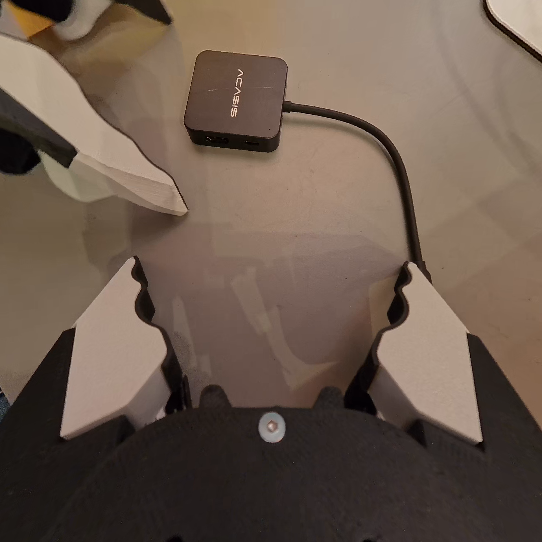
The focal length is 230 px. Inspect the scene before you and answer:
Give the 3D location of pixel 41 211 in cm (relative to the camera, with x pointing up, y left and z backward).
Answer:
(3.8, 14.5, -14.4)

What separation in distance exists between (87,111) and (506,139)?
0.810 feet

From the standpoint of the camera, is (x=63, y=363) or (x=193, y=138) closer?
(x=63, y=363)

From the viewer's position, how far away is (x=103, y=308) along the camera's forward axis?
0.085 m

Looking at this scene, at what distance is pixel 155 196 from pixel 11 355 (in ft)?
0.404

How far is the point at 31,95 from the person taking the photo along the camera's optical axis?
0.084 meters

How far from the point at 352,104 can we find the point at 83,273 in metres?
0.209

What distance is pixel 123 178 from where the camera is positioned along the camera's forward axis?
0.108 metres

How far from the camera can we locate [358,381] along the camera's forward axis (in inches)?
5.07

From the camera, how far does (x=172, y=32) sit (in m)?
0.167

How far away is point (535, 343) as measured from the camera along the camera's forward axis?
0.436 ft

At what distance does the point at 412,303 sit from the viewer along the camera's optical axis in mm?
90

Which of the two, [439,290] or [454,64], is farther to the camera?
[454,64]

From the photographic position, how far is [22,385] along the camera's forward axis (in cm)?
12.7

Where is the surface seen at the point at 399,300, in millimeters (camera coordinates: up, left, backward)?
(-12, -53, -94)

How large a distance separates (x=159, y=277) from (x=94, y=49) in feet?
0.579

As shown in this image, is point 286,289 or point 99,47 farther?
point 99,47
